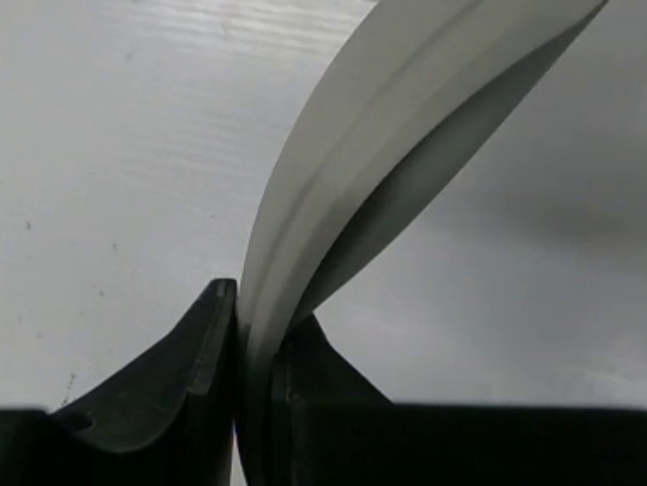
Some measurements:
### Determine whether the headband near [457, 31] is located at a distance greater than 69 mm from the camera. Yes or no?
yes

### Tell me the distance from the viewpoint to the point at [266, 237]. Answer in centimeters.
approximately 11.5 cm

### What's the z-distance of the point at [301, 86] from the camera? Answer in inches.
approximately 12.1 in

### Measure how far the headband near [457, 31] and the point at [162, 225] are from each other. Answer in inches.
approximately 10.6 in

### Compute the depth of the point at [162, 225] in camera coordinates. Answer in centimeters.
approximately 34.1 cm

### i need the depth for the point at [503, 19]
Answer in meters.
approximately 0.090 m

